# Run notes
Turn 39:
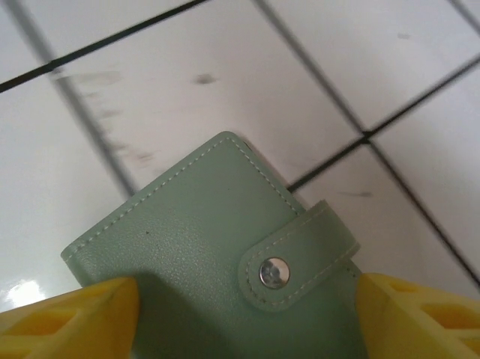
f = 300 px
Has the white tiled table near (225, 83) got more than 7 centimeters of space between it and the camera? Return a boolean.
True
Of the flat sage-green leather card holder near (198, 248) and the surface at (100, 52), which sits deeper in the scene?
The surface at (100, 52).
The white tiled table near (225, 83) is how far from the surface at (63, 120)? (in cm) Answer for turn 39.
About 7.0 centimeters.
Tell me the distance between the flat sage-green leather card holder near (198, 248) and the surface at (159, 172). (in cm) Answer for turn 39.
About 3.6 centimeters.
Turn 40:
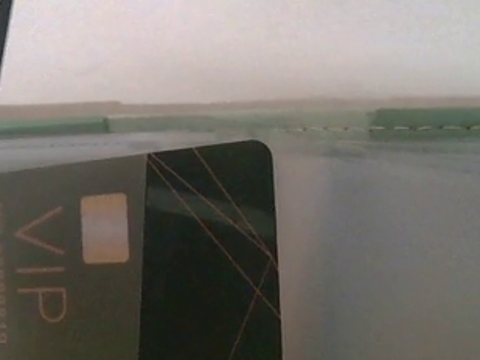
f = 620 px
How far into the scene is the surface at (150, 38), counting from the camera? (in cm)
About 10.9 centimeters.
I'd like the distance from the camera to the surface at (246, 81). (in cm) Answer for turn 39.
About 13.5 centimeters.
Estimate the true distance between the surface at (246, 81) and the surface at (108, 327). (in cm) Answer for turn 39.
About 10.9 centimeters.
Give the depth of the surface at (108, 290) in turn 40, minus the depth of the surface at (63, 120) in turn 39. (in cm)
-2.3 centimeters.
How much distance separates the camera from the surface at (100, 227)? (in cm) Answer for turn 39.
About 10.2 centimeters.
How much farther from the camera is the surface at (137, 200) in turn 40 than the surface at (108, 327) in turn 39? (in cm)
2.2 centimeters.
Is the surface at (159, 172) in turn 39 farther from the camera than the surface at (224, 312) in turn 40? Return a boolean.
True
